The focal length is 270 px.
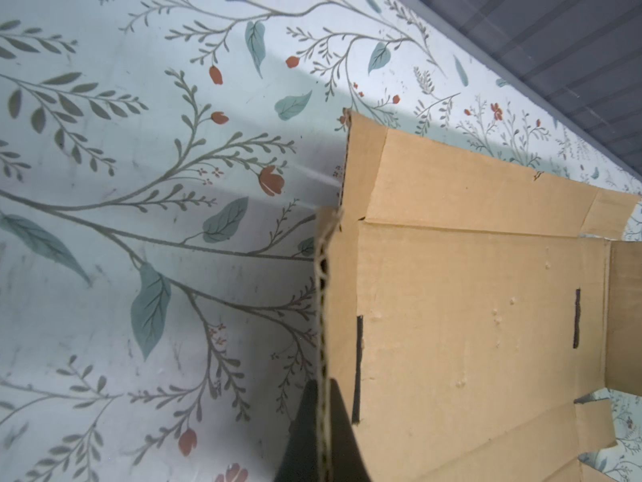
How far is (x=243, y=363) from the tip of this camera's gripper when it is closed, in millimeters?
65

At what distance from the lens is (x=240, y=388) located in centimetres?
14.2

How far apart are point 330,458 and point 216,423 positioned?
0.321ft

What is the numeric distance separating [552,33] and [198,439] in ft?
1.484

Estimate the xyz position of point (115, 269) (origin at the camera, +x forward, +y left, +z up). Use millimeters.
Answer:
(123, 94, -12)

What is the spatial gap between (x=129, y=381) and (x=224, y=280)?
0.057m

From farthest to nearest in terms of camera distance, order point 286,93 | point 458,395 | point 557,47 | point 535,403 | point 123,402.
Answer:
point 557,47
point 535,403
point 458,395
point 286,93
point 123,402

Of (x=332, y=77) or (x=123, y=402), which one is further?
(x=332, y=77)

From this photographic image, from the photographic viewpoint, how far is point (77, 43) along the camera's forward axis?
0.126 m

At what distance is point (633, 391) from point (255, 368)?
0.408 meters

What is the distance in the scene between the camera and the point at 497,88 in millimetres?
282

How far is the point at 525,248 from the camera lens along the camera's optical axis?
23.8 cm

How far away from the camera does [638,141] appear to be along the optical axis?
42.1 centimetres

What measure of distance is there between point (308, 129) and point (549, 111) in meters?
0.331

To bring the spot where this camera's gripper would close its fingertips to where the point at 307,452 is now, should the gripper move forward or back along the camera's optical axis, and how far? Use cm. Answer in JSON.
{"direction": "back", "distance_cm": 3.0}

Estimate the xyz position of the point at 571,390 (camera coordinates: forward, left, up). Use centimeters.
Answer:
(27.0, -25.0, -13.9)

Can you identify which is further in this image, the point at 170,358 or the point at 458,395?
the point at 458,395

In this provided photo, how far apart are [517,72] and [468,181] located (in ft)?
0.830

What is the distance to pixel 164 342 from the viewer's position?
0.422 ft

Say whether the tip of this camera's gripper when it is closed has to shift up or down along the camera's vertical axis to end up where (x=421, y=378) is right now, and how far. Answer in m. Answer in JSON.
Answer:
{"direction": "down", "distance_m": 0.034}

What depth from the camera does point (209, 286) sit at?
0.460ft

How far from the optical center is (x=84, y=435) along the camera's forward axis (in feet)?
0.370

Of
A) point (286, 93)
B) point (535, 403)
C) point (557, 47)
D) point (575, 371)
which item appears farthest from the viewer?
point (557, 47)

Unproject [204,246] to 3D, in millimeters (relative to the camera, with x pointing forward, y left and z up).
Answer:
(141, 61, -3)

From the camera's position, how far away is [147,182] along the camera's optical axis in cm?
13.3

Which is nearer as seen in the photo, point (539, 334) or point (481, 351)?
point (481, 351)

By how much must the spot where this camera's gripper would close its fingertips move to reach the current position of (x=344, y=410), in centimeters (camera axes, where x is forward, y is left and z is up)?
(-1.6, -0.8, 0.6)
